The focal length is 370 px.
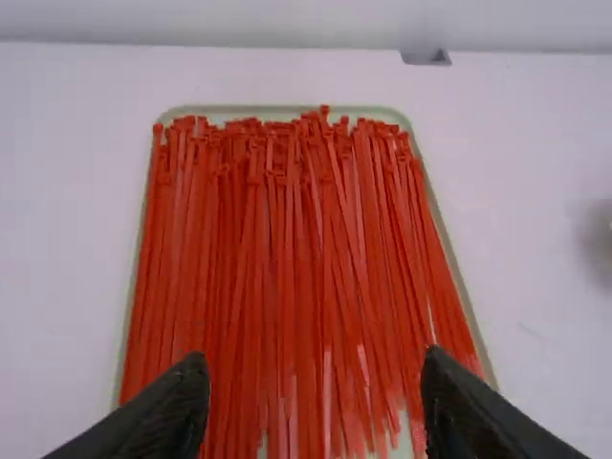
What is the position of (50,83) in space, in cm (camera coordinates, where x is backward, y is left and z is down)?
(-39.2, 28.0, -15.9)

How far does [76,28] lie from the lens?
44.2 cm

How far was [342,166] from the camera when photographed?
1.177 ft

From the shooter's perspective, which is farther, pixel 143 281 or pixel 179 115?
pixel 179 115

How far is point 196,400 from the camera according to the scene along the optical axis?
8.4 centimetres

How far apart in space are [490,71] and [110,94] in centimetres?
46.3

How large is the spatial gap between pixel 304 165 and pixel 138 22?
29.1 centimetres

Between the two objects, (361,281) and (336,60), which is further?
(336,60)

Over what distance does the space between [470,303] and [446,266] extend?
0.118ft

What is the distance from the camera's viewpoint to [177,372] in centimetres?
7.8

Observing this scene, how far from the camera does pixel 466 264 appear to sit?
1.076 feet

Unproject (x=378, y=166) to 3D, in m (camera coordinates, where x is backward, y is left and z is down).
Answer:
(-0.362, -0.062, -0.064)

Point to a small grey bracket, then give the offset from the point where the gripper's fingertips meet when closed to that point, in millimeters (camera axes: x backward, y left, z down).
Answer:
[426, 57], offset (-400, -149, -269)

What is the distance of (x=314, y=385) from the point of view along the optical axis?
0.255 metres

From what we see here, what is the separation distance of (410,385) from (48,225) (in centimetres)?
31.2

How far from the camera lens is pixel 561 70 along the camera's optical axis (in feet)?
1.659

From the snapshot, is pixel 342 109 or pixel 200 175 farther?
pixel 342 109

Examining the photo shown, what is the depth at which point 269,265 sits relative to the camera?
0.970 ft

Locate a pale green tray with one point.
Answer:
(436, 210)
